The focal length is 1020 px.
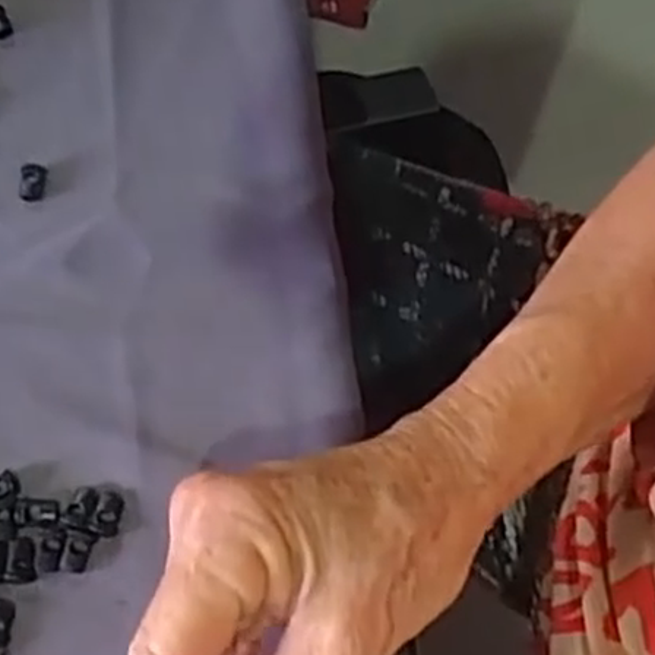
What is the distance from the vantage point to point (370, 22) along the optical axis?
3.483ft

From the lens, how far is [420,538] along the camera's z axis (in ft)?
0.86

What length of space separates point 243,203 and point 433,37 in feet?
2.44

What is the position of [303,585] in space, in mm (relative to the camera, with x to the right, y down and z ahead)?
(-6, 65, 252)

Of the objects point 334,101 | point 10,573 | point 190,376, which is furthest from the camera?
point 334,101

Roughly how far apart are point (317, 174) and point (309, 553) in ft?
0.61

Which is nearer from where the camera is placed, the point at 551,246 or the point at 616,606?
the point at 616,606

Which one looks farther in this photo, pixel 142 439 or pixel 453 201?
pixel 453 201

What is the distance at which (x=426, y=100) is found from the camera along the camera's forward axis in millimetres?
972

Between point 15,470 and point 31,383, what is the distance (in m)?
0.03

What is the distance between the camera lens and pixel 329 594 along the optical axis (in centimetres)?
25.0

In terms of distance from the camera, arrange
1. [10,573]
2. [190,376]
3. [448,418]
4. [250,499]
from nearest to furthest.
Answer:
[250,499] < [448,418] < [10,573] < [190,376]

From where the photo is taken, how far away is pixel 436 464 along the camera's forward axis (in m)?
0.27

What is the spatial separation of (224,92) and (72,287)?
0.335 feet

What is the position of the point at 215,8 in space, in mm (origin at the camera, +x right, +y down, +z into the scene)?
(-48, -133, 433)

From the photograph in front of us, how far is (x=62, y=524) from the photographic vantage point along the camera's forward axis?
0.33 m

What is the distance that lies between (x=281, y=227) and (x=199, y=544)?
17.0 centimetres

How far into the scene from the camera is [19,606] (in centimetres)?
32.4

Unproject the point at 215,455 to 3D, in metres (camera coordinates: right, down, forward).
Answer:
(-0.039, 0.045, 0.351)

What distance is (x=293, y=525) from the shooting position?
0.25 m

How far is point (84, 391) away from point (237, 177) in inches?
4.06

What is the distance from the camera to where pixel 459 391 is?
0.961 ft

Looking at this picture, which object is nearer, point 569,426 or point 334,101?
point 569,426
